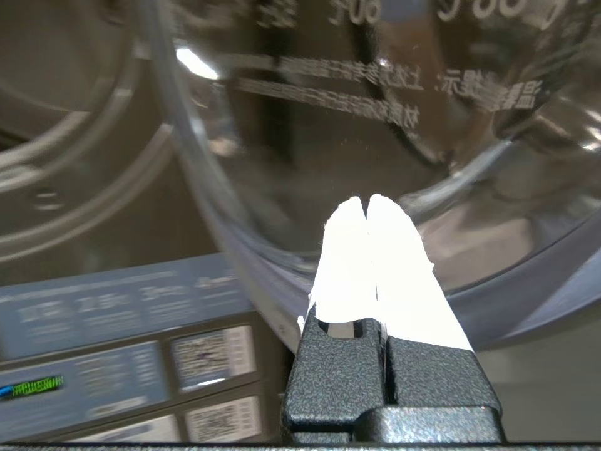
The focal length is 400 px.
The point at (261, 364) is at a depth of 60.7 cm.
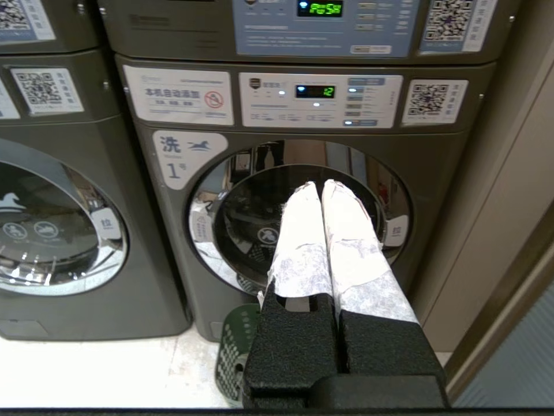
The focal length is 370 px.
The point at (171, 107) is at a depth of 69.2 cm.
